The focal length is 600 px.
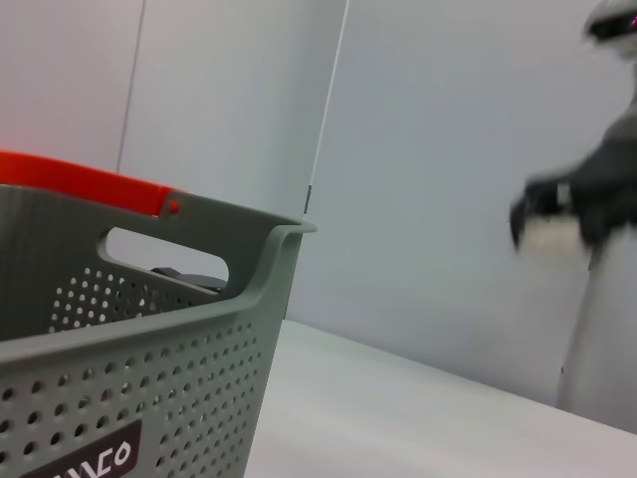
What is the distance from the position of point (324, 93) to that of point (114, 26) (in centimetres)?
41.7

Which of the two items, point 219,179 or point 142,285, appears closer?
point 142,285

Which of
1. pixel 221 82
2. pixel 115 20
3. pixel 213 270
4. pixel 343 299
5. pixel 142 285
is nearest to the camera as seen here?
pixel 142 285

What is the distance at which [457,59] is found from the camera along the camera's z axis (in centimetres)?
82.5

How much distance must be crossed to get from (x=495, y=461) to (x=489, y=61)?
20.13 inches

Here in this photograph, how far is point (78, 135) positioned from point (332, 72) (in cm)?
46.9

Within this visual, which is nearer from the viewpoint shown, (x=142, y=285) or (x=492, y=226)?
(x=142, y=285)

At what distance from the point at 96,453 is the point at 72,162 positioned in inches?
11.53

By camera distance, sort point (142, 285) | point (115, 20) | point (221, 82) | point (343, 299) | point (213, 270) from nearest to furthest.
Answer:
point (142, 285) → point (115, 20) → point (221, 82) → point (213, 270) → point (343, 299)

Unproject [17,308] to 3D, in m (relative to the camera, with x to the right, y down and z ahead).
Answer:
(-0.220, 0.049, 0.456)

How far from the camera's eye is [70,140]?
49.6 centimetres

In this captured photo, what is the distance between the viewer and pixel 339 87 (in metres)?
0.88

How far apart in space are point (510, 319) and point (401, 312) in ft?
0.48

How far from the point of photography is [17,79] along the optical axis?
44.1 centimetres

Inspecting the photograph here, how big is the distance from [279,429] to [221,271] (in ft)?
0.93

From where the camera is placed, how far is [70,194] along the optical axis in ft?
1.49

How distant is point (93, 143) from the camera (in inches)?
20.43

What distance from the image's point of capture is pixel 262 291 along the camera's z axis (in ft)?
0.98

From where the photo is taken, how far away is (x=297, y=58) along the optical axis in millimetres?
787

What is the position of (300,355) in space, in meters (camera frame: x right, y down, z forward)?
(-0.015, 0.141, 0.762)

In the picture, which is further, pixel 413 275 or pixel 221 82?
pixel 413 275

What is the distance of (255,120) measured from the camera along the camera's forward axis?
73.5cm

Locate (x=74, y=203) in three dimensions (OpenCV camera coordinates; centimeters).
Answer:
(-17.6, -2.9, 45.3)
